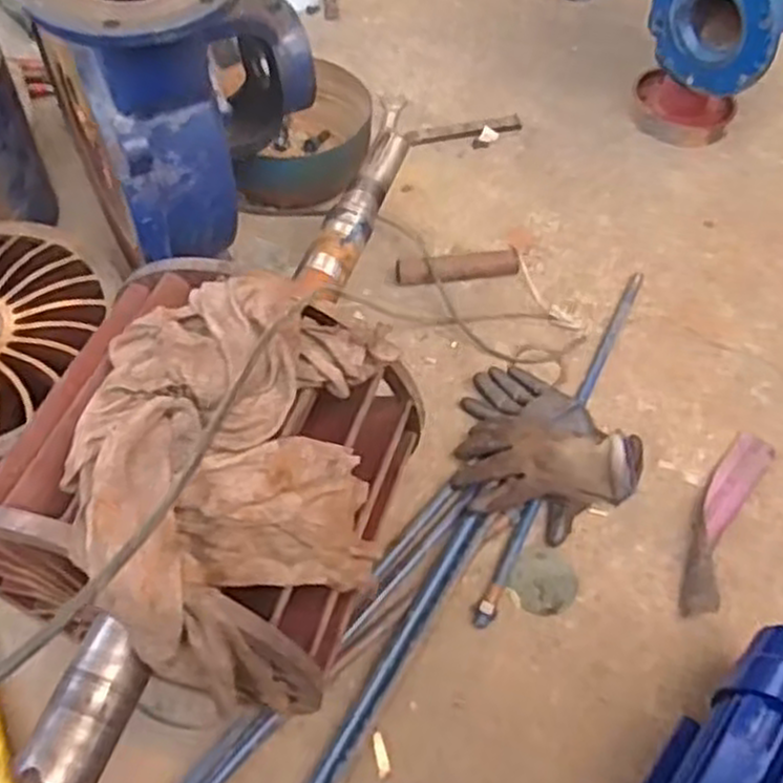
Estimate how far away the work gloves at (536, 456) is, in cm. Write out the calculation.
Opposite edges: (460, 401), (634, 493)
Real size ≈ 23.6 cm
Size in pixels = √((634 - 460)² + (493 - 401)²) = 197 px
Focal length ≈ 820 px
Depth = focal length · real size / size in pixels = 820 · 23.6 / 197 = 98.2 cm
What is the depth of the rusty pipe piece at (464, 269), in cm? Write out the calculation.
Opposite edges: (394, 273), (520, 262)
Real size ≈ 18.4 cm
Size in pixels = √((520 - 394)² + (273 - 262)²) = 126 px
Depth = focal length · real size / size in pixels = 820 · 18.4 / 126 = 119.7 cm
